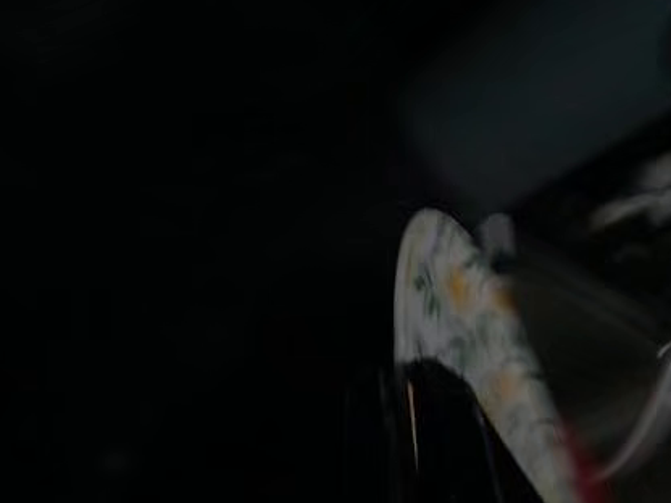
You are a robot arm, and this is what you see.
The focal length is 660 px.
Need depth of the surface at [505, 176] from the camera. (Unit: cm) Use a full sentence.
The distance from the camera to the surface at [505, 176] is 39.0 cm.
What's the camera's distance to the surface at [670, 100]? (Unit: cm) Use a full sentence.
Along the camera's viewing axis, the surface at [670, 100] is 35.9 cm out.
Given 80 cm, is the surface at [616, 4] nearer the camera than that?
Yes
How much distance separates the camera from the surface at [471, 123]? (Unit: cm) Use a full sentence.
The range from the camera to the surface at [471, 123] is 37.5 cm.
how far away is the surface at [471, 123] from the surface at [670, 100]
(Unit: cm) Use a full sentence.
The actual distance between the surface at [670, 100] and the surface at [471, 123] is close to 10.8 cm.
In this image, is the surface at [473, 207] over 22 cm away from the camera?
Yes
